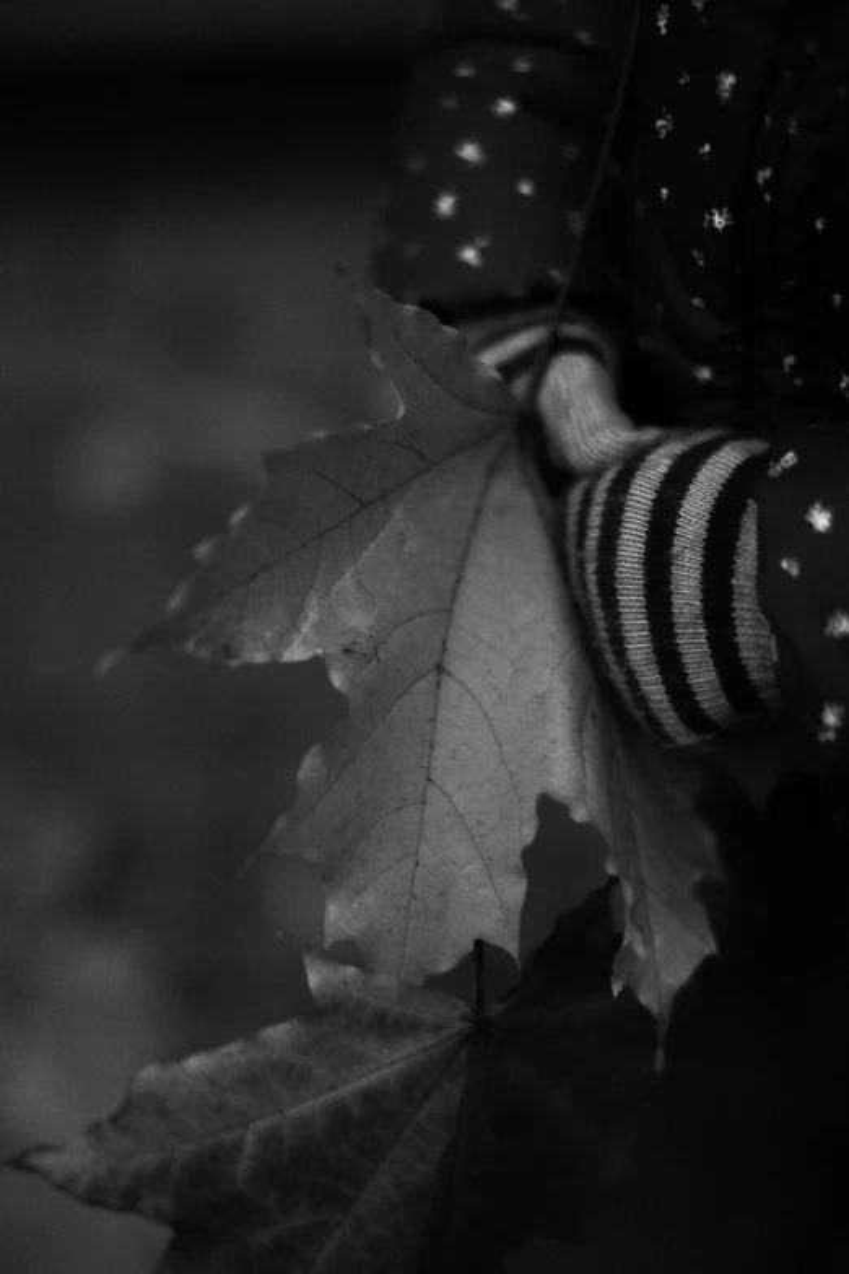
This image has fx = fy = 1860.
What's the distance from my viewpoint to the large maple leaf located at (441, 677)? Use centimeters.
about 44.5 cm
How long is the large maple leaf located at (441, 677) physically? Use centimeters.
about 18.1 cm
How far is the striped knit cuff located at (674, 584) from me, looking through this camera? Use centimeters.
about 43.1 cm
